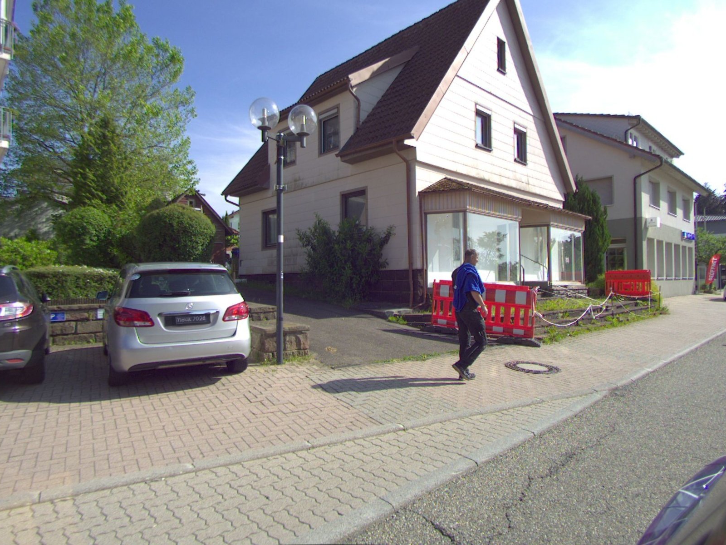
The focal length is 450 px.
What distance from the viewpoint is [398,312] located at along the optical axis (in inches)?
436

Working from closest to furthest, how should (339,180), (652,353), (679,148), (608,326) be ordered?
(652,353) → (608,326) → (339,180) → (679,148)

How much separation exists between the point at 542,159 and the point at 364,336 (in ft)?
39.0

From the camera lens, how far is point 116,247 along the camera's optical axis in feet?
44.5

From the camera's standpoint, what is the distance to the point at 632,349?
9037 millimetres

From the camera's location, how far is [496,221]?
578 inches

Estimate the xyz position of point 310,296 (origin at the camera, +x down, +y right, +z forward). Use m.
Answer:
(0.68, -1.57, 13.29)

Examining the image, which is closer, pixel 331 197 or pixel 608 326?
pixel 608 326

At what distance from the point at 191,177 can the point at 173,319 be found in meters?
25.8

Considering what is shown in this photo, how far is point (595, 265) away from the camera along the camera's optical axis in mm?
20041

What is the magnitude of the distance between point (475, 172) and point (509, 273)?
388 centimetres

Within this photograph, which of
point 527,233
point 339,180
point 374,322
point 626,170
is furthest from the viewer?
point 626,170

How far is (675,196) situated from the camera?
92.4ft

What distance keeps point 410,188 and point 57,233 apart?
10.1m

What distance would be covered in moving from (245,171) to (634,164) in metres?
18.6

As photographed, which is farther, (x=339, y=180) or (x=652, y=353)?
(x=339, y=180)

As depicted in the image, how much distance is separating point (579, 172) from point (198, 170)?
69.4 ft

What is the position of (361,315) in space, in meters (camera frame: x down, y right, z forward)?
(1.01, -0.05, 10.96)

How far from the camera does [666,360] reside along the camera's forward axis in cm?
786

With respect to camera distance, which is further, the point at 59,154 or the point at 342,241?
the point at 59,154

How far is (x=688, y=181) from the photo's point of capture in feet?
97.2

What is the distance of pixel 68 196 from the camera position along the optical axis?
2209 cm

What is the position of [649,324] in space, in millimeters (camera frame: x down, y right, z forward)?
(1363, 7903, 13078)
